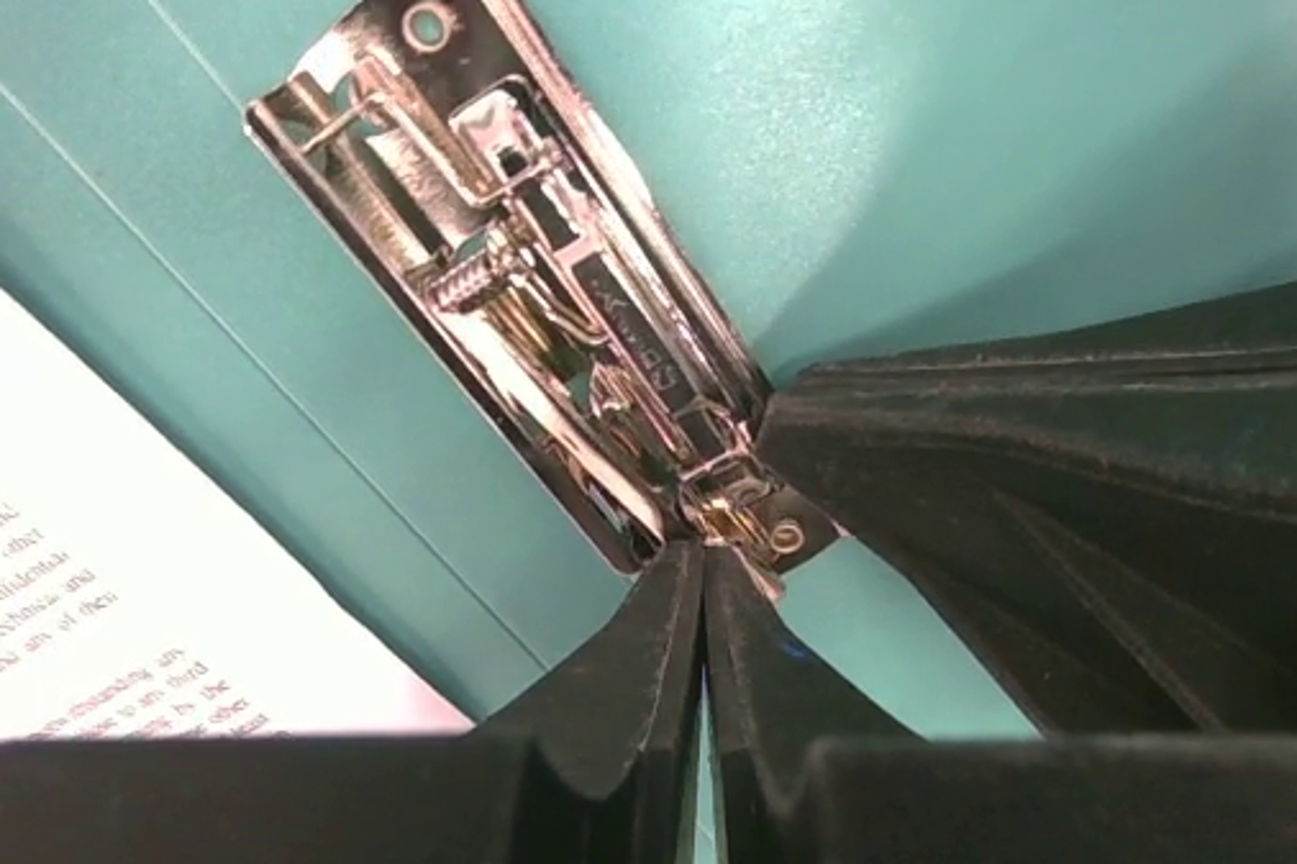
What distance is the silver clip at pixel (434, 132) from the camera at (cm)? Roughly 12.5 centimeters from the viewpoint.
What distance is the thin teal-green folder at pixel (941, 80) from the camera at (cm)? Roughly 13.0 centimeters from the viewpoint.
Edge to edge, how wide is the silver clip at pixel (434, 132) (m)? About 0.036 meters across.
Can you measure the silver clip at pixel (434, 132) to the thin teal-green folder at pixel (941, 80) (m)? It comes to 0.065 meters.
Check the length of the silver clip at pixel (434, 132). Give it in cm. I'd put the silver clip at pixel (434, 132) at 10.0 centimeters.
